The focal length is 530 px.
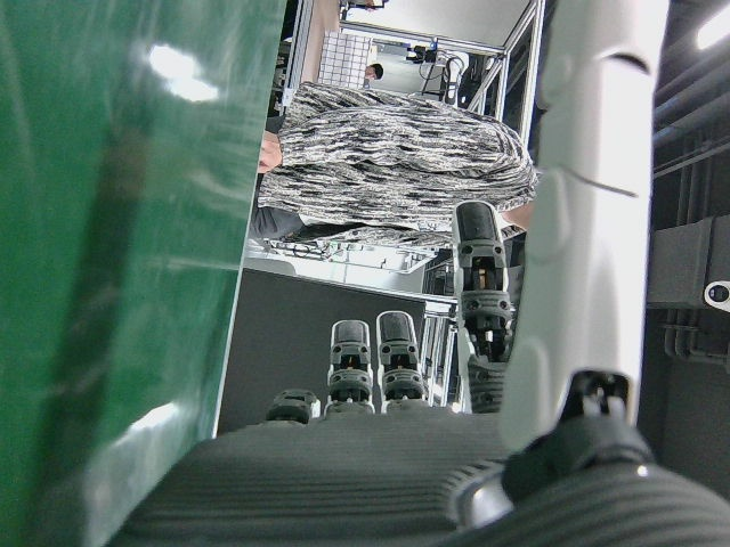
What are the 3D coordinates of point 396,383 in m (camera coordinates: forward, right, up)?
(0.221, 0.012, -0.044)

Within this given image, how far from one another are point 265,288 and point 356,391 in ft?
1.163

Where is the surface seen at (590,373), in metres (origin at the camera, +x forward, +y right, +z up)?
(0.071, 0.030, -0.013)

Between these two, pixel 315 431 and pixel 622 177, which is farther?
pixel 315 431

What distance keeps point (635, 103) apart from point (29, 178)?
0.084 m

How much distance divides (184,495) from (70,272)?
0.040 metres

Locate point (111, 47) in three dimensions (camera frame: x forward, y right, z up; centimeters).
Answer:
(8.5, -4.1, 3.7)

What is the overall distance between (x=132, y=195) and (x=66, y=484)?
0.184ft

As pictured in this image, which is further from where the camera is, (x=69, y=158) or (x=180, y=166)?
(x=180, y=166)

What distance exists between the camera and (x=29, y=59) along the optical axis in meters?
0.065

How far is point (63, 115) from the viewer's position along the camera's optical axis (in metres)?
0.075

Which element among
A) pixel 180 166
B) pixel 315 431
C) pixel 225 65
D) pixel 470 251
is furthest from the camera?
pixel 470 251

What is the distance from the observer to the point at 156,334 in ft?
0.453

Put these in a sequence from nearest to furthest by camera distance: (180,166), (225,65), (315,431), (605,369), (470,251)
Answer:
1. (605,369)
2. (315,431)
3. (180,166)
4. (225,65)
5. (470,251)

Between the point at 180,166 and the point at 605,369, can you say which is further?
the point at 180,166

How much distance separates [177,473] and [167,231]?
0.217 ft

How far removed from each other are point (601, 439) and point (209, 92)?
0.132 metres

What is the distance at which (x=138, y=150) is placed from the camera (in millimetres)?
105

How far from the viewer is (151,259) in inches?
4.87

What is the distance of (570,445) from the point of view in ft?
0.224

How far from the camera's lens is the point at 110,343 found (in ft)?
0.353

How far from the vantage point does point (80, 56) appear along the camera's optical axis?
0.251 ft

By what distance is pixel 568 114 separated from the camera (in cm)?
7.6
